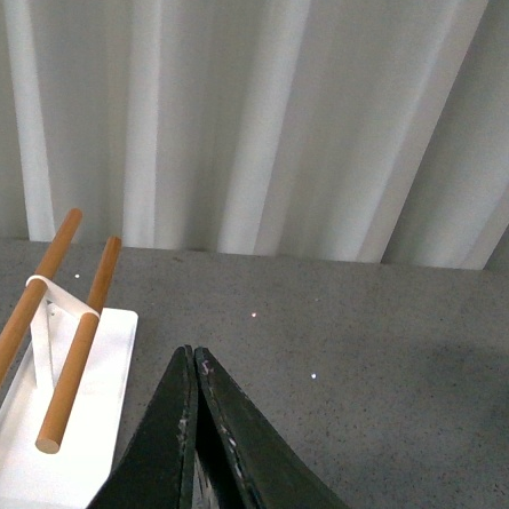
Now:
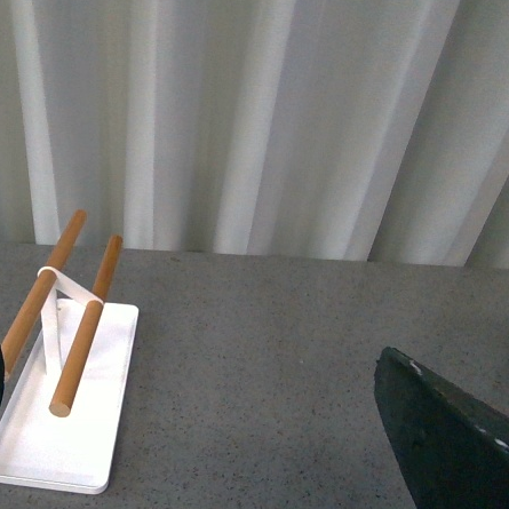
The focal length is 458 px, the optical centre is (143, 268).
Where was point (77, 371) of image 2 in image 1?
[67, 401]
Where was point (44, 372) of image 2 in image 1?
[34, 386]
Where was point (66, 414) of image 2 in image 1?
[55, 451]
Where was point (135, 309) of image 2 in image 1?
[134, 315]
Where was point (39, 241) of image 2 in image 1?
[33, 238]
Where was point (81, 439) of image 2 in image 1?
[74, 465]
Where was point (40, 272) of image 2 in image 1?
[29, 281]
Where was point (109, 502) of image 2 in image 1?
out of view
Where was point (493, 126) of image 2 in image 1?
out of view
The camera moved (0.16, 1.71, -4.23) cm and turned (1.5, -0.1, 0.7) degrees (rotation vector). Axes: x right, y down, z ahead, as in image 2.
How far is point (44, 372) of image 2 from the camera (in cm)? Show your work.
Same point in image 1: (34, 386)
Lens distortion: small
Corrected for the turn = (34, 386) rotated by (-1.5, 0.1, -0.7) degrees = (36, 400)
Shift in y = 400 - 372 = 28 px
Pixels from centre = 400 - 268 = 132 px
Depth = (focal length * move down - pixels from centre * move ahead) / shift = (458 * 1.71 - 132 * (-4.23)) / 28 = (783.18 - (-558.36)) / 28 = 1341.54 / 28 = 47.9 cm
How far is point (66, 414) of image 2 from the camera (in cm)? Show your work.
Same point in image 1: (55, 451)
Lens distortion: small
Corrected for the turn = (55, 451) rotated by (-1.5, 0.1, -0.7) degrees = (57, 466)
Shift in y = 466 - 414 = 52 px
Pixels from centre = 466 - 268 = 198 px
Depth = (focal length * move down - pixels from centre * move ahead) / shift = (458 * 1.71 - 198 * (-4.23)) / 52 = (783.18 - (-837.54)) / 52 = 1620.72 / 52 = 31.2 cm
